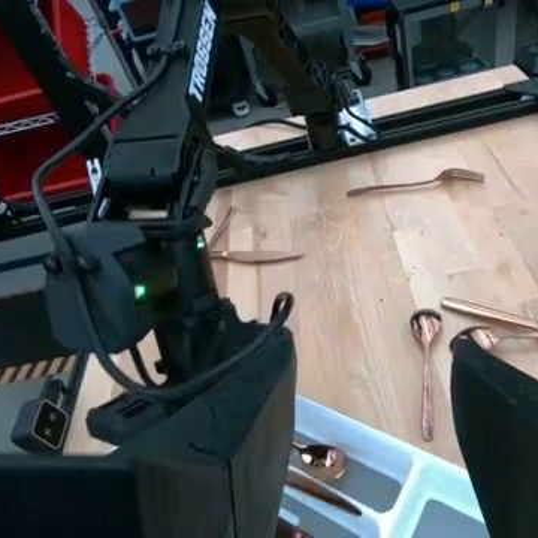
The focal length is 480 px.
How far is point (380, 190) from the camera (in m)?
0.74
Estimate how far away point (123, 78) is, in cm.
207.9
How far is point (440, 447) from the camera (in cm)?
45.0
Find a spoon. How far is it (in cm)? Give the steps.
Pixel: (320, 456)
Edges: (301, 460), (345, 464)
Size in pixels = √((345 - 301)² + (464 - 460)²) = 44 px
Actual size ≈ 4.2 cm
Depth = focal length · actual size / size in pixels = 480 · 4.2 / 44 = 45.8 cm
